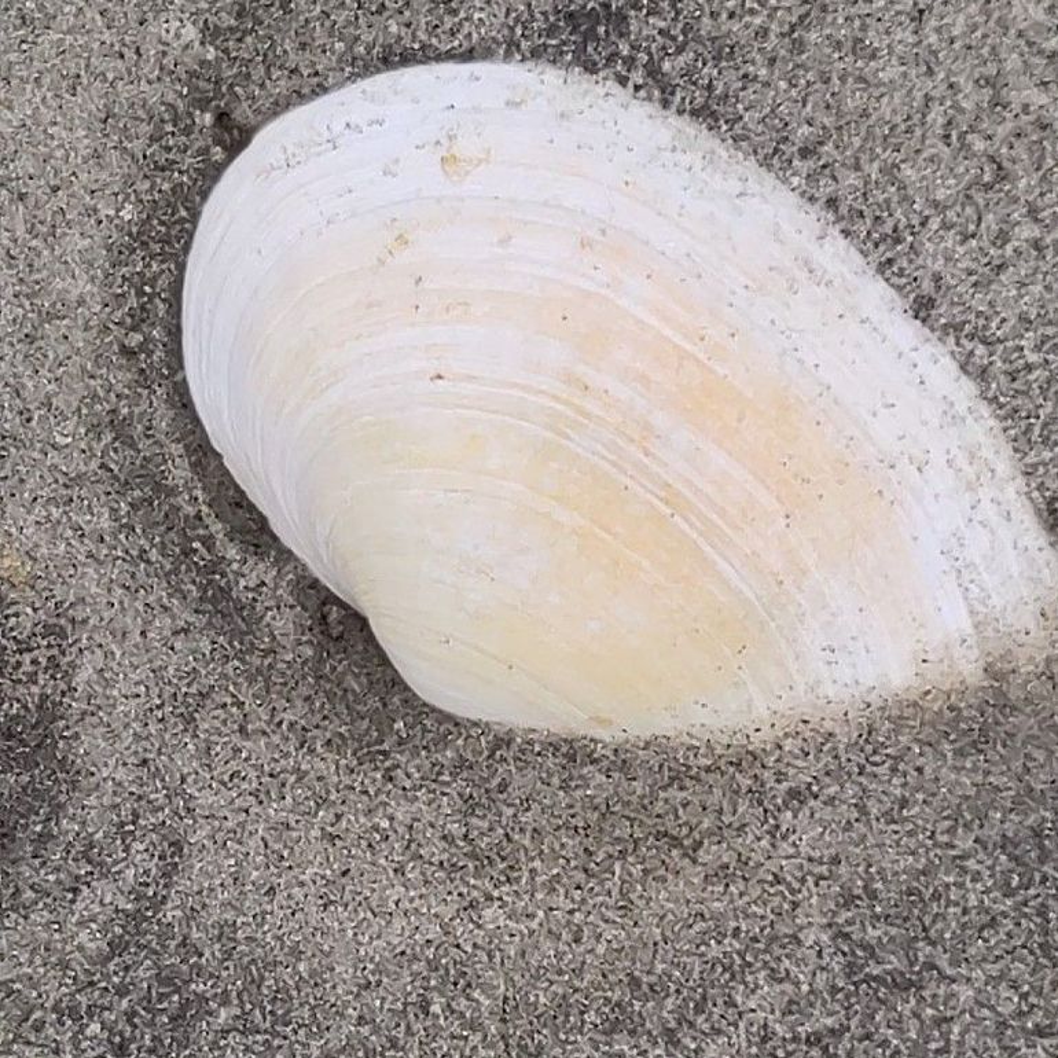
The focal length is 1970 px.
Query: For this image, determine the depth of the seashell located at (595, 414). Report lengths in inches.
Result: I'd say 5.7 inches.
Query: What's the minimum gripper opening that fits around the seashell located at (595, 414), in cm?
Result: 4.7 centimeters wide.
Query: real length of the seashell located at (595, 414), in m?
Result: Approximately 0.070 meters.
